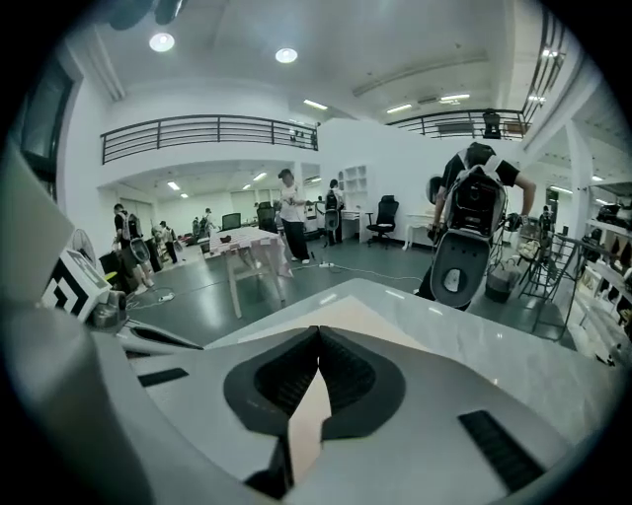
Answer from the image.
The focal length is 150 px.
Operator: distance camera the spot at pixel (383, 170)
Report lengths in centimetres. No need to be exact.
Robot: Estimated at 300 centimetres.
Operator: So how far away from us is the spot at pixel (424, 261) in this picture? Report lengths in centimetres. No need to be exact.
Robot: Depth: 224 centimetres.
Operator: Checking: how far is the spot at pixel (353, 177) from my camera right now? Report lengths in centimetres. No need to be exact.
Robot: Close to 354 centimetres.
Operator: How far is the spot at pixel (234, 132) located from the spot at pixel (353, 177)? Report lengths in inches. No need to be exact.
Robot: The distance is about 133 inches.
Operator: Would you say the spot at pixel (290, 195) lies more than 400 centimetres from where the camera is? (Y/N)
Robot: N
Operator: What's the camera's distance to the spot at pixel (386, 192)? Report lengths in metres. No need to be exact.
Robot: Depth: 3.11 metres.
